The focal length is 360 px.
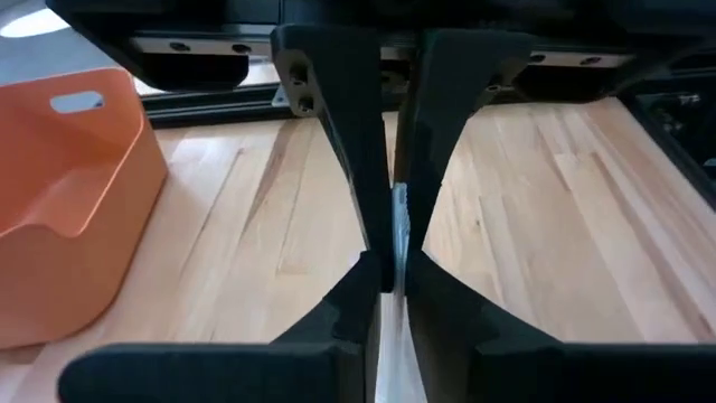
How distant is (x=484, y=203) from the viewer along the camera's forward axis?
35.4 centimetres

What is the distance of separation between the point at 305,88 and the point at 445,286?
0.07m

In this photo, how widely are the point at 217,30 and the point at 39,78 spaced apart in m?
0.43

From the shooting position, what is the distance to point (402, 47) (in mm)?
114

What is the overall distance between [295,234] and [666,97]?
1.613 feet

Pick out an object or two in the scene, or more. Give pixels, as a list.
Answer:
- clear wrapper (399, 228)

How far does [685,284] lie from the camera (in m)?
0.27

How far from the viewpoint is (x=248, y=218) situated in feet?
1.23

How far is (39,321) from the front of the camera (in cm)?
27.3

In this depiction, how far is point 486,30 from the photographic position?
0.338 ft

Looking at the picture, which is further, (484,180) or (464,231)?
(484,180)

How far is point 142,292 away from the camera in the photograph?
1.067 feet

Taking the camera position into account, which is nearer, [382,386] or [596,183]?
[382,386]

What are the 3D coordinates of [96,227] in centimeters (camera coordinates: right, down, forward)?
(-21.7, 1.9, 29.4)

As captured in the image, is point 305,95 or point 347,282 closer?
point 347,282

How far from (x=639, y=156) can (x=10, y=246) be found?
1.766 ft

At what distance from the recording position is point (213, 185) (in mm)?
421

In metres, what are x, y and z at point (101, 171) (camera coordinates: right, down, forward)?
(-0.326, -0.041, 0.449)
